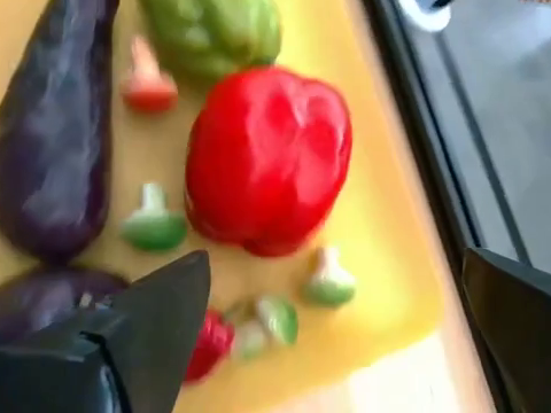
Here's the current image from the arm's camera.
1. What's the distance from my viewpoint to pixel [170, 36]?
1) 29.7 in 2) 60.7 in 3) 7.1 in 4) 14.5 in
3
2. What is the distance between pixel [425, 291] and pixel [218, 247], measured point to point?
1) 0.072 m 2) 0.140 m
2
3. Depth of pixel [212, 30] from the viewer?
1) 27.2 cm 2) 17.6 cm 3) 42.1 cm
2
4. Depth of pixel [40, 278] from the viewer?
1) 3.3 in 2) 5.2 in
2
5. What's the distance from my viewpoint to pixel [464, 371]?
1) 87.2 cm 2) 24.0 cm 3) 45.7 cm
2
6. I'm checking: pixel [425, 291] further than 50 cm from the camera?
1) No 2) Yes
1
